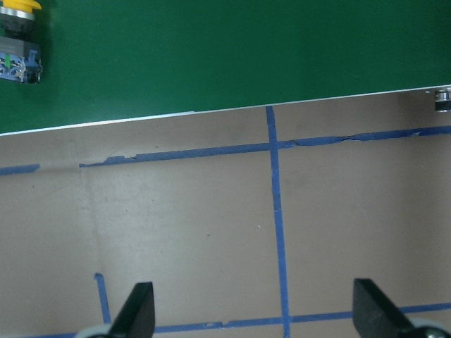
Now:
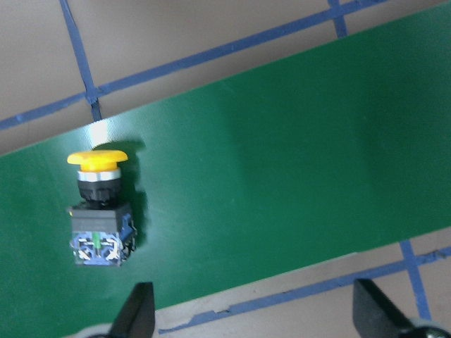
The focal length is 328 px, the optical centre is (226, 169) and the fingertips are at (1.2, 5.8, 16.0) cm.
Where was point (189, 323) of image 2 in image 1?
[104, 162]
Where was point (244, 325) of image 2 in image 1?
[144, 170]
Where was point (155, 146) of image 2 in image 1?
[65, 7]
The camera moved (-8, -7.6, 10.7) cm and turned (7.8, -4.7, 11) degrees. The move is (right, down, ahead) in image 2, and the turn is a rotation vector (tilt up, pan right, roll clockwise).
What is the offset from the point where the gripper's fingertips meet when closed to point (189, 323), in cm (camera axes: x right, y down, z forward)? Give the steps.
Same point in image 1: (104, 162)
Lens distortion: small
Without the rotation = (104, 162) rotated by (-7.8, 4.7, -11) degrees = (138, 227)
Disparity in y = 227 − 323 = -96 px
Pixels from centre = 227 − 169 = 58 px
Depth = (focal length × move down − pixels from centre × move ahead) / disparity = (328 × (-7.6) − 58 × 10.7) / (-96) = (-2492.8 − 620.6) / (-96) = -3113.4 / (-96) = 32.4 cm
Right of the camera = (x − centre x) × depth / focal length = (189 − 226) × 32.4 / 328 = -3.7 cm
Down from the camera = (y − centre y) × depth / focal length = (323 − 169) × 32.4 / 328 = 15.2 cm
Offset = (right, down, depth) − fingertips = (-3.7, 15.2, 32.4) − (1.2, 5.8, 16.0) = (-4.9, 9.4, 16.4) cm
Between the fingers? no
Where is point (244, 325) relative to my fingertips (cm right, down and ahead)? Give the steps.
Same point in image 1: (144, 170)
Lens distortion: small
Without the rotation = (144, 170) rotated by (-7.8, 4.7, -11) degrees = (177, 227)
Disparity in y = 227 − 325 = -98 px
Pixels from centre = 227 − 169 = 58 px
Depth = (focal length × move down − pixels from centre × move ahead) / disparity = (328 × (-7.6) − 58 × 10.7) / (-98) = (-2492.8 − 620.6) / (-98) = -3113.4 / (-98) = 31.8 cm
Right of the camera = (x − centre x) × depth / focal length = (244 − 226) × 31.8 / 328 = 1.7 cm
Down from the camera = (y − centre y) × depth / focal length = (325 − 169) × 31.8 / 328 = 15.1 cm
Offset = (right, down, depth) − fingertips = (1.7, 15.1, 31.8) − (1.2, 5.8, 16.0) = (0.5, 9.3, 15.8) cm
Between the fingers? no
